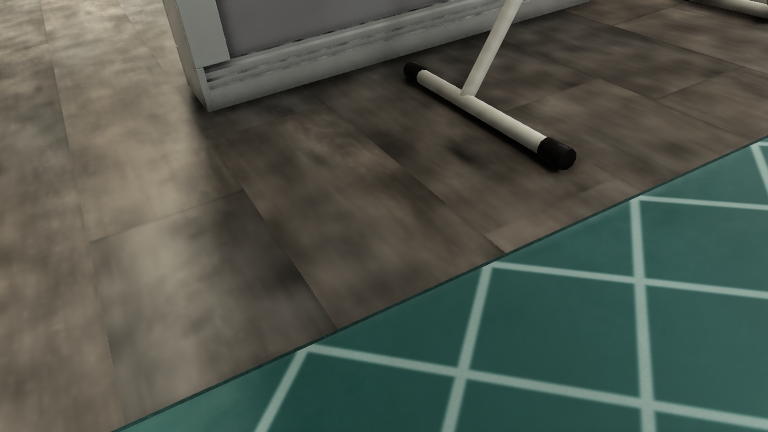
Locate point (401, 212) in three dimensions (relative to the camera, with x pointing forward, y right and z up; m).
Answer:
(0.690, 0.020, 0.004)

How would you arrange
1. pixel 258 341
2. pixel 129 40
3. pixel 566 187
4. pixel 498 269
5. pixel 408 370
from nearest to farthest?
pixel 408 370 → pixel 258 341 → pixel 498 269 → pixel 566 187 → pixel 129 40

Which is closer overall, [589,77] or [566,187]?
[566,187]

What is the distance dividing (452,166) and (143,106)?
0.579m

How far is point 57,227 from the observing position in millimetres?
735

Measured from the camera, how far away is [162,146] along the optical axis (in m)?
0.890

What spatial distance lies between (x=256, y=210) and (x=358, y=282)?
195 mm

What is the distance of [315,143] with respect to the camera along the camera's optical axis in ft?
2.790

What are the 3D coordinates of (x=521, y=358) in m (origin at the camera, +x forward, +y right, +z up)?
(0.492, 0.114, -0.118)

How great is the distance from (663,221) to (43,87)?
1.115 m

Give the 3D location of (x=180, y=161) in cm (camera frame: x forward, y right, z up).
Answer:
(84.5, -29.0, 7.8)

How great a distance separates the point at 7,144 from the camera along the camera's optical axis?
94.9 cm

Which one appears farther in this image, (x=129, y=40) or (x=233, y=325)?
(x=129, y=40)

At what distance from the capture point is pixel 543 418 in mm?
444

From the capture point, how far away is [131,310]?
597mm

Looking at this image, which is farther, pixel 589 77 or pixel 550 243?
pixel 589 77

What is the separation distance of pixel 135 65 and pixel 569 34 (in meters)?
0.853

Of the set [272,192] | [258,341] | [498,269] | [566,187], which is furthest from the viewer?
[272,192]

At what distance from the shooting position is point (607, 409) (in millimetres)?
445

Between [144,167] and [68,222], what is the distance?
0.449 feet

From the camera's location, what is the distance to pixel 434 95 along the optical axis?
94.4 centimetres

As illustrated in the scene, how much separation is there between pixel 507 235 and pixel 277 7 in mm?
570

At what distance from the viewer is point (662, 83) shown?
90.0 cm
